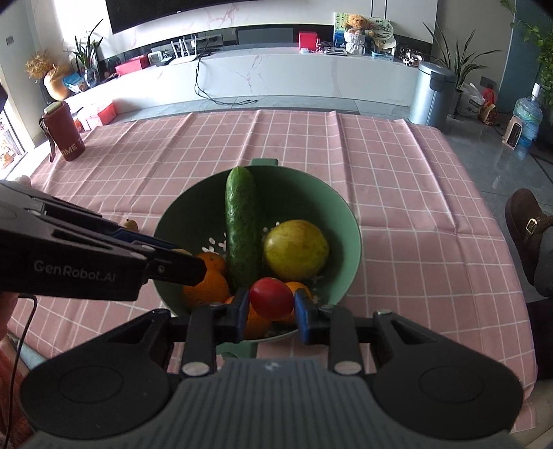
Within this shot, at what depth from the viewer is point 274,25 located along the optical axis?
138.8 centimetres

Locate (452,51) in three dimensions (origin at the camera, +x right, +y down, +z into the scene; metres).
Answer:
(1.273, -1.280, 1.148)

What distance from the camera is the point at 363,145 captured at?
17.61 inches

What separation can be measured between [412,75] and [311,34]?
2.325 feet

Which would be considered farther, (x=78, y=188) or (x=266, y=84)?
(x=266, y=84)

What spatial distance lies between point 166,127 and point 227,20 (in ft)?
4.779

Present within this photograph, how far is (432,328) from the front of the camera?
23.3cm

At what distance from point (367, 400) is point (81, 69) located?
2649 millimetres

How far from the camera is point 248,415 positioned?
4.1 centimetres

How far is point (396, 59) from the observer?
1299 millimetres

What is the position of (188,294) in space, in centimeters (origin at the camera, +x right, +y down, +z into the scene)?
(-7.5, 5.6, 21.9)

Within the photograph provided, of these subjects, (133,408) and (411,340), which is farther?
(411,340)

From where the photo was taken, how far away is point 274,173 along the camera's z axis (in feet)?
0.941

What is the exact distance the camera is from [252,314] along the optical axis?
203mm

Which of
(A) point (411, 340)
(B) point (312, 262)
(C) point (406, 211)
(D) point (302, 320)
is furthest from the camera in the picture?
(C) point (406, 211)

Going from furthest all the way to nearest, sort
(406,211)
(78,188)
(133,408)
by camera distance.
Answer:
(78,188) > (406,211) > (133,408)

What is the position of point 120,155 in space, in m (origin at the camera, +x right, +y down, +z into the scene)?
(-0.341, -0.172, 0.488)

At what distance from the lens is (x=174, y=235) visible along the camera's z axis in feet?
0.853

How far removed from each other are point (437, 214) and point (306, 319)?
13.14 inches

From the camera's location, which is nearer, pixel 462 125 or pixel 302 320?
pixel 302 320

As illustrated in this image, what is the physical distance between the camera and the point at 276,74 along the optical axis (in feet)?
4.722

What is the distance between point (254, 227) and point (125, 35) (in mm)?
2226

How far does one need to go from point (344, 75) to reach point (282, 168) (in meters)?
1.515
